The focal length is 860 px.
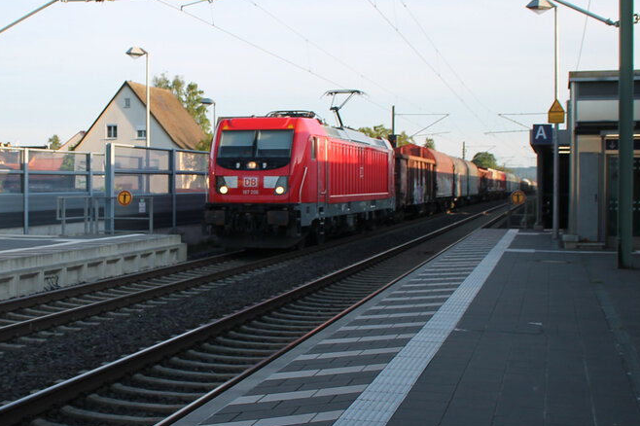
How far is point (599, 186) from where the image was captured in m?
21.4

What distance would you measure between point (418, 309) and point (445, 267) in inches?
227

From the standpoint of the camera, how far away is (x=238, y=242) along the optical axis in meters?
20.0

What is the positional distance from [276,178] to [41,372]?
1215cm

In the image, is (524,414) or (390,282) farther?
(390,282)

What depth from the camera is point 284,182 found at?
1941 centimetres

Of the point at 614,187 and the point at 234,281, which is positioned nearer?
the point at 234,281

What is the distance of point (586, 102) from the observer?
2114cm

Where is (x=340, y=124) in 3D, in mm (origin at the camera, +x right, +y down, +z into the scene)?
(639, -2796, 27461)

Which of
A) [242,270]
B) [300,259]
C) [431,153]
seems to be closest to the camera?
[242,270]

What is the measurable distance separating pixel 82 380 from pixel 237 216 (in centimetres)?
1282

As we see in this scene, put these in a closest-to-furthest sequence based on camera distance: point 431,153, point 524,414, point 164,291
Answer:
point 524,414 < point 164,291 < point 431,153

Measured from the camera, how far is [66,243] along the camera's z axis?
16389 mm

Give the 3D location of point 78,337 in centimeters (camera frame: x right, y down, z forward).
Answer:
(-266, 138, 928)

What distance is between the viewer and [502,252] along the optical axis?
20144 mm

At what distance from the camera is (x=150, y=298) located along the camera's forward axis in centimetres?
1241

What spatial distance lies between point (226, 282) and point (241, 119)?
6465mm

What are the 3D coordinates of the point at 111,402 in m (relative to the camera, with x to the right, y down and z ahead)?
(-1.68, 1.53, 6.83)

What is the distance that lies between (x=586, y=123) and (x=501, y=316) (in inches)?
473

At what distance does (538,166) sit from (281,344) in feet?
87.7

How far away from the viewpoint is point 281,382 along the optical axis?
705 centimetres

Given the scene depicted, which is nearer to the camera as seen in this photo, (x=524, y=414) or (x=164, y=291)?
(x=524, y=414)

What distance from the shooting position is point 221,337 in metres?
9.79
